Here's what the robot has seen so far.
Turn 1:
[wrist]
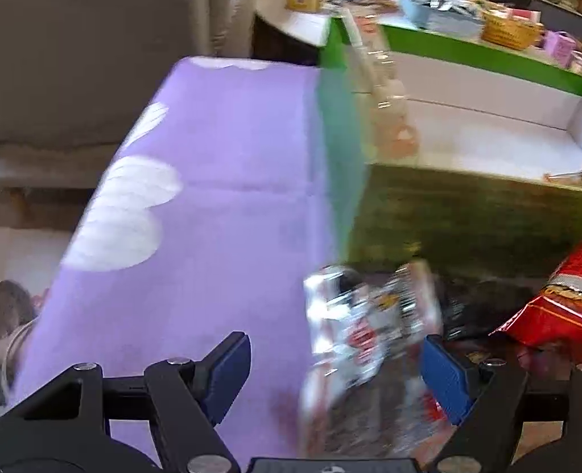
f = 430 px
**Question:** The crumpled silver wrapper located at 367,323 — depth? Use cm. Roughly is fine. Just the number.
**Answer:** 18

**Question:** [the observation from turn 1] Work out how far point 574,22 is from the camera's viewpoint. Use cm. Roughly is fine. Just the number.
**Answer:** 202

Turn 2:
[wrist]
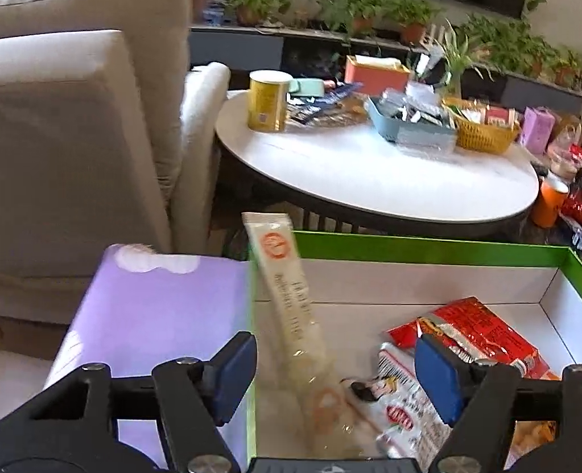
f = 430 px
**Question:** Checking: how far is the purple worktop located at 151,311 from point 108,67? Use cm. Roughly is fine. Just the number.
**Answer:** 22

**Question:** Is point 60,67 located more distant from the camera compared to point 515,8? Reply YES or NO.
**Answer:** NO

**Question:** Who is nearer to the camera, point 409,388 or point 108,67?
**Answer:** point 409,388

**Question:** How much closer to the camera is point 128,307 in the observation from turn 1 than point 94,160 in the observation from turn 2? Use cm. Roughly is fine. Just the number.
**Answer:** 25

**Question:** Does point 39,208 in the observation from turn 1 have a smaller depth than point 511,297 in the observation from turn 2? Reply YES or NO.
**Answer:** NO

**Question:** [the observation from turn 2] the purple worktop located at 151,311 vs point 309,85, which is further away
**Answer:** point 309,85

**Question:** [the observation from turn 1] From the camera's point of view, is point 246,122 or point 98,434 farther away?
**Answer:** point 246,122

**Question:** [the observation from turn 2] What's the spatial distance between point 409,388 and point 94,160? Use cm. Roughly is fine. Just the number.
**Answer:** 39

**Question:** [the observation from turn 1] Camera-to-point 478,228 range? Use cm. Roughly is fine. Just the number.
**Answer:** 19

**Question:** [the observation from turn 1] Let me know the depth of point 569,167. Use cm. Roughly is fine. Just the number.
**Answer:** 33

